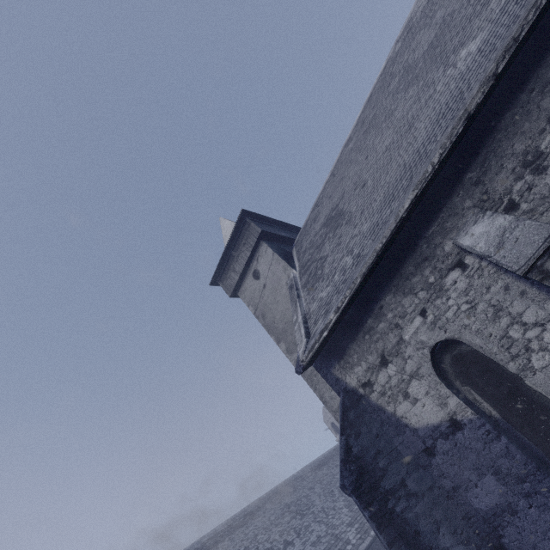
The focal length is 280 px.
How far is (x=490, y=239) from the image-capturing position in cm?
416

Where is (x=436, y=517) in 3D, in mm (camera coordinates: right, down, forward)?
(2747, 4117, 4664)

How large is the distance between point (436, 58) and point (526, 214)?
16.4ft

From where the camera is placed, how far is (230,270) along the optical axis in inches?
548

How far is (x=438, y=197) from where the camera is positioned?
17.3 feet

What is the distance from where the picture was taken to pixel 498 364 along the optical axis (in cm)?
474

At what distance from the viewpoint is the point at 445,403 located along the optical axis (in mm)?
4973

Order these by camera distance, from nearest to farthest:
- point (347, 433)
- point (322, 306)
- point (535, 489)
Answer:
1. point (535, 489)
2. point (347, 433)
3. point (322, 306)

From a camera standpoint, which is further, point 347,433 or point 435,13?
point 435,13

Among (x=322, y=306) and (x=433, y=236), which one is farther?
(x=322, y=306)

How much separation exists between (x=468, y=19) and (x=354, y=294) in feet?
21.7

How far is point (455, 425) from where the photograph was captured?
4840 mm

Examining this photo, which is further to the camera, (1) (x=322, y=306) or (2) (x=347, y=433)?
(1) (x=322, y=306)

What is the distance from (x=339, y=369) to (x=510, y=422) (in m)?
3.10

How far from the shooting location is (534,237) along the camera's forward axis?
346cm

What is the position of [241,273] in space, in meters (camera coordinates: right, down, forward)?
(-1.61, -0.06, 13.37)

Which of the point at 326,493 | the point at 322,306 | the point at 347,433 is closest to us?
the point at 347,433

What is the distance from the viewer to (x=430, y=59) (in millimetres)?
7145

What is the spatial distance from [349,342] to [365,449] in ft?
6.91

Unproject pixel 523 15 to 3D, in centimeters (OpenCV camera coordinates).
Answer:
(382, -398, 423)

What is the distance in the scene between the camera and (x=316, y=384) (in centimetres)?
991

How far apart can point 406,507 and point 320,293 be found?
4851 mm

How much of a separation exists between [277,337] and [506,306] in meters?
8.25
